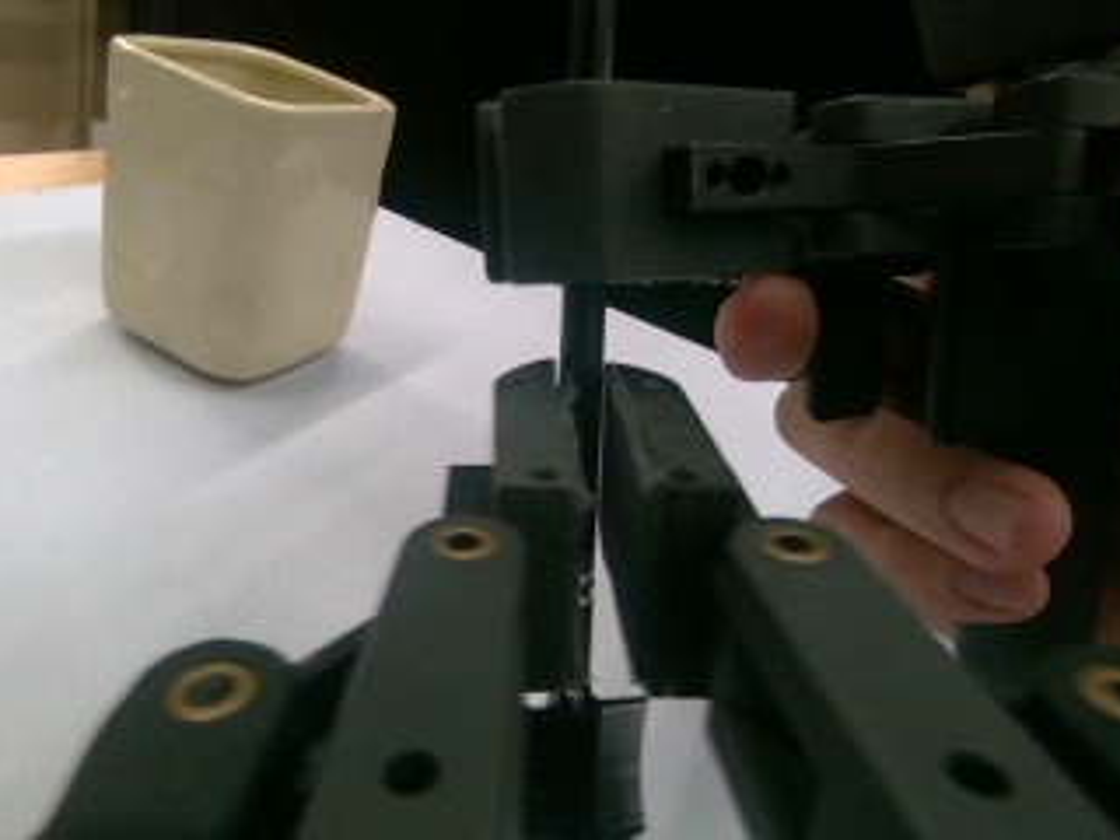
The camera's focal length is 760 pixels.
| the cup width, estimated (inches) | 3.8 |
| the cup camera depth (inches) | 10.0 |
